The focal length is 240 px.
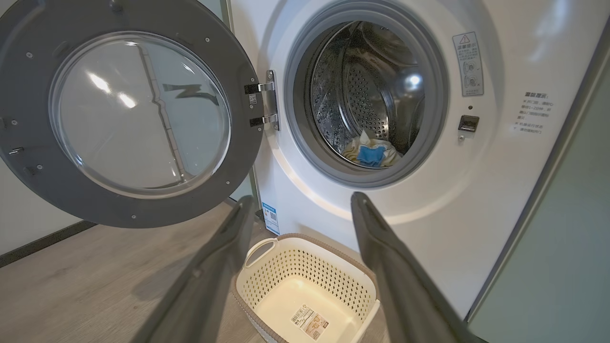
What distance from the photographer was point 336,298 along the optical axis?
57.8cm

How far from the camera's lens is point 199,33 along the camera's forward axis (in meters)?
0.40

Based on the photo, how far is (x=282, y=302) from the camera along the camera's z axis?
23.16 inches

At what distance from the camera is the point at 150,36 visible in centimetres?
37.0

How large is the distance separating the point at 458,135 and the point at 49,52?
59.4 cm

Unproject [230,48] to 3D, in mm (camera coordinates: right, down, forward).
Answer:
(-136, -231, 437)

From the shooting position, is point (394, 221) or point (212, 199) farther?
point (212, 199)

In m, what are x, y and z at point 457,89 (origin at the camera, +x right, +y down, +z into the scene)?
(0.207, -0.109, 0.305)

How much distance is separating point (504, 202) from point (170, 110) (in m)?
0.56

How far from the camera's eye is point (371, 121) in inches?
28.26

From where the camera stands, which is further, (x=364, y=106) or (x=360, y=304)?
(x=364, y=106)

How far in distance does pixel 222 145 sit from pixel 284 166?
0.536 feet

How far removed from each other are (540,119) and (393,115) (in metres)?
0.44

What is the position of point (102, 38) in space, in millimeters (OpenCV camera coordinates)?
(-303, -201, 339)

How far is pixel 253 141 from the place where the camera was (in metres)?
0.55

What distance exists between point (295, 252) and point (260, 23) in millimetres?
537

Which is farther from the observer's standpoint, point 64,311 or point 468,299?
point 64,311

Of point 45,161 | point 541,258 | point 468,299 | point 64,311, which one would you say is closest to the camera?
point 541,258

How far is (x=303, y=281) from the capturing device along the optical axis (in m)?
0.63

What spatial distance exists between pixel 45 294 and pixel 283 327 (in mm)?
729

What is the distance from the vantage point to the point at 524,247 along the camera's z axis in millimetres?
314

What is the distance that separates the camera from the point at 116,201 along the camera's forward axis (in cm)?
42.8

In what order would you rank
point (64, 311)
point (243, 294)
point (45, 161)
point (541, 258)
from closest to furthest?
point (541, 258)
point (45, 161)
point (243, 294)
point (64, 311)
